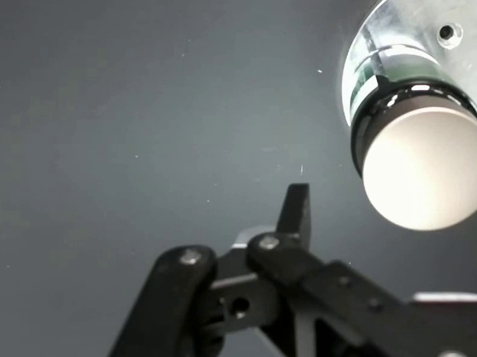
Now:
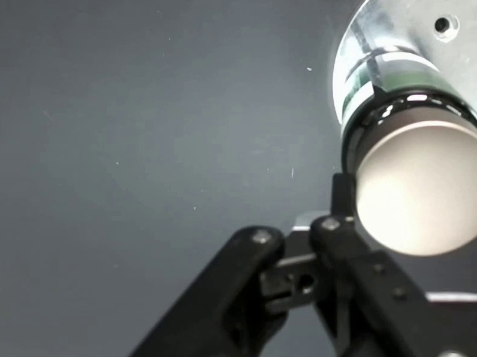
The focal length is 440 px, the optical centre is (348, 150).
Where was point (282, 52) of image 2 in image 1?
[294, 55]
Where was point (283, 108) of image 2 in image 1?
[294, 108]
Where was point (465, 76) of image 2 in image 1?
[468, 81]
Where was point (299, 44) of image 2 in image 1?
[311, 48]
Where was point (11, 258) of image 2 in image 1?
[33, 243]
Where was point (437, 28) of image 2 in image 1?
[442, 35]
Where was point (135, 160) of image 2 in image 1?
[152, 154]
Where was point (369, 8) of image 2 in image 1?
[378, 15]
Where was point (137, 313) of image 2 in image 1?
hidden
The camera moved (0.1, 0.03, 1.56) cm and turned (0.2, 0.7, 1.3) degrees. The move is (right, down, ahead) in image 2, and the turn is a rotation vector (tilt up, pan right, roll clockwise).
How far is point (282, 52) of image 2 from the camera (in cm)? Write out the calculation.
Match in image 1: (294, 55)
Lens distortion: small
Without the rotation = (294, 55) rotated by (-0.2, -0.7, -1.3) degrees = (286, 58)
Parallax in y = 58 - 52 = 6 px, too small to triangulate
Depth ≈ 27.9 cm
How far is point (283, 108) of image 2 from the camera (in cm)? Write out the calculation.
Match in image 1: (294, 108)
Lens distortion: small
Without the rotation = (294, 108) rotated by (-0.2, -0.7, -1.3) degrees = (288, 111)
Parallax in x = 288 - 283 = 5 px, too small to triangulate
Depth ≈ 29.3 cm
